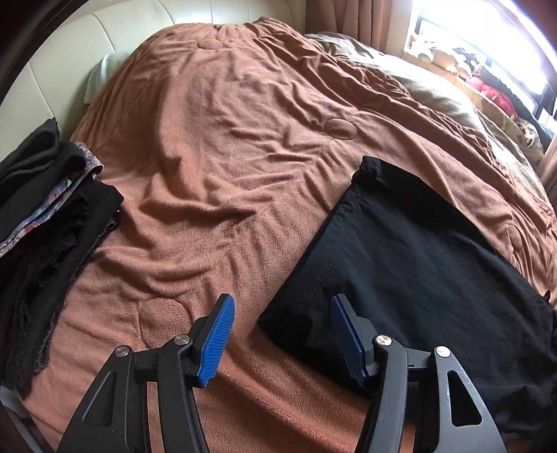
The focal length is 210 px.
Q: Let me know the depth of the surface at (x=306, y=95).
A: Around 0.338 m
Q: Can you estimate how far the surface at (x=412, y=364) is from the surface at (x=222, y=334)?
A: Around 0.086 m
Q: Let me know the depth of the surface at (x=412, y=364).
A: Around 0.062 m
